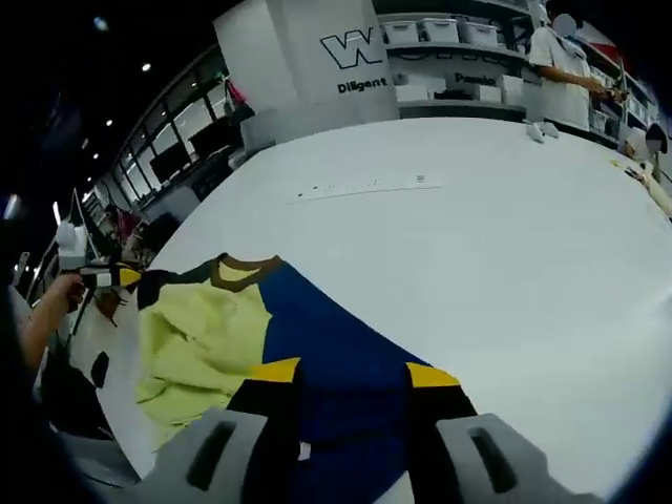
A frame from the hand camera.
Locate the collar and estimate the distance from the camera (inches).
(242,271), 11.5 inches
